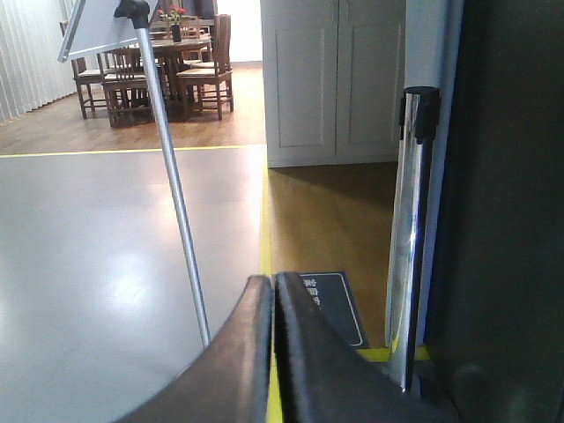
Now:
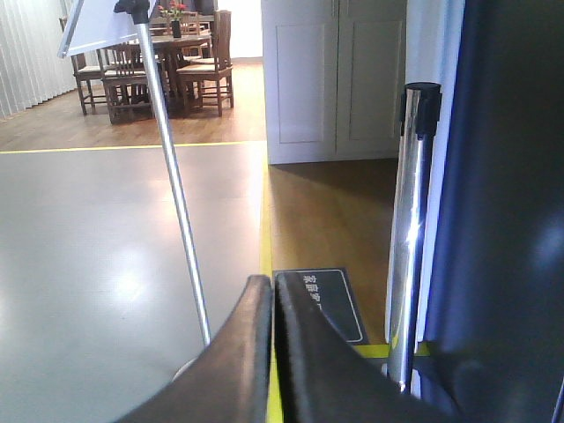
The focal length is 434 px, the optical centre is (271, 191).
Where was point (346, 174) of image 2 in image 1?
[346, 177]
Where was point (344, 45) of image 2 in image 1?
[343, 49]
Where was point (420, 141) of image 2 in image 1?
[420, 145]
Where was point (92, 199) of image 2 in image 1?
[91, 203]
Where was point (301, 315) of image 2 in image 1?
on the gripper
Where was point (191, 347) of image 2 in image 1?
[191, 351]
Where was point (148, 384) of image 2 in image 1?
[148, 388]
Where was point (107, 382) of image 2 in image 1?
[107, 386]
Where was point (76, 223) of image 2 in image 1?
[75, 227]
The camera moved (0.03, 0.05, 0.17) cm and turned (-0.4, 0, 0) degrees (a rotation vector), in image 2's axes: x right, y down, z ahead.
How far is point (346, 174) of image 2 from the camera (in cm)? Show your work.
In image 1: (346, 177)
Lens distortion: small
Without the rotation = (346, 177) rotated by (0.4, 0, 0) degrees = (346, 174)
Parallax in x = 346 − 346 = 0 px, too small to triangulate
Depth ≈ 274.3 cm
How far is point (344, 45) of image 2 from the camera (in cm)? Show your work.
In image 1: (343, 49)
Lens distortion: small
Without the rotation = (343, 49) rotated by (0.4, 0, 0) degrees = (343, 46)
Parallax in x = 343 − 344 = -1 px, too small to triangulate
Depth ≈ 269.3 cm
